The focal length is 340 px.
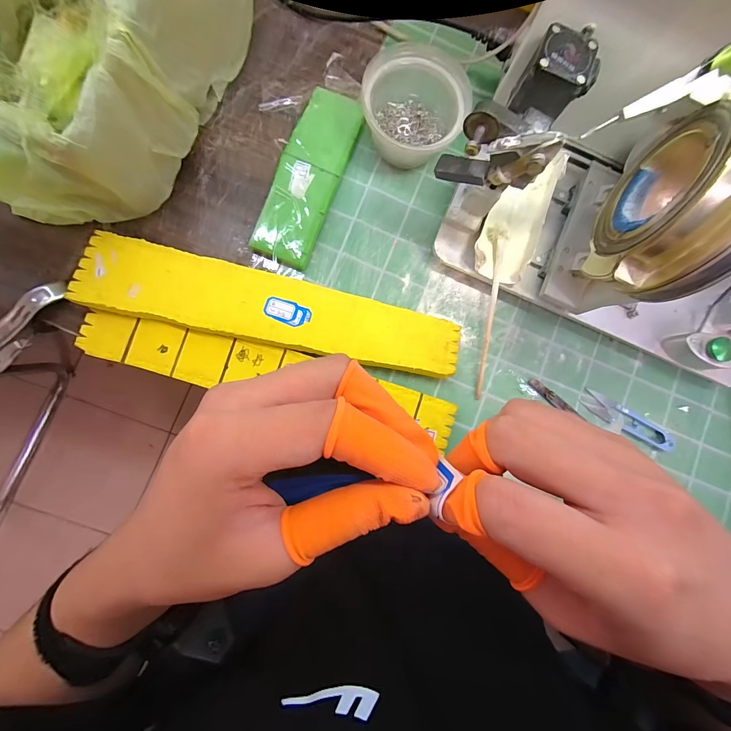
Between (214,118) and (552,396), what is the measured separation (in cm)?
44.3

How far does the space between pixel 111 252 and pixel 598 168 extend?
0.46 m

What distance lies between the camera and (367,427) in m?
0.12

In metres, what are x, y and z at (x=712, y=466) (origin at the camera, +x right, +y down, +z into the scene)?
(0.366, 0.107, 0.356)

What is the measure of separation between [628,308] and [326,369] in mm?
347

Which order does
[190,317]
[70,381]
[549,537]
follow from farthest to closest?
[70,381]
[190,317]
[549,537]

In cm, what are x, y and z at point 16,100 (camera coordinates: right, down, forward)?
(-26.8, -20.4, 25.9)

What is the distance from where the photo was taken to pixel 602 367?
1.163 ft

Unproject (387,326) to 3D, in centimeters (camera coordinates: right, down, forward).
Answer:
(2.1, -3.7, 32.3)

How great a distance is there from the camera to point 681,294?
0.20m

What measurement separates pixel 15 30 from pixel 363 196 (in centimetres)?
30.5

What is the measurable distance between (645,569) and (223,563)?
0.459 feet

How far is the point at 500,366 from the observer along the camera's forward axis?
0.35m

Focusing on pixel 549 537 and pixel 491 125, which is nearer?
pixel 549 537

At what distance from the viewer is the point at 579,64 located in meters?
0.26

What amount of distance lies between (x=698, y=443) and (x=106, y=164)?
0.60 meters

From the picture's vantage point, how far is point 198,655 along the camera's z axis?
7.76 inches

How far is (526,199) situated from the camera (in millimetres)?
334

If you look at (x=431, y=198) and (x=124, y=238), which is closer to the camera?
(x=124, y=238)

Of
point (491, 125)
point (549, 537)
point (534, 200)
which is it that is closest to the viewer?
point (549, 537)

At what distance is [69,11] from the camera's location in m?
0.28

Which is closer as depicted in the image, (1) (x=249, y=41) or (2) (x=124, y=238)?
(2) (x=124, y=238)

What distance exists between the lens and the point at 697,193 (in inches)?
6.93
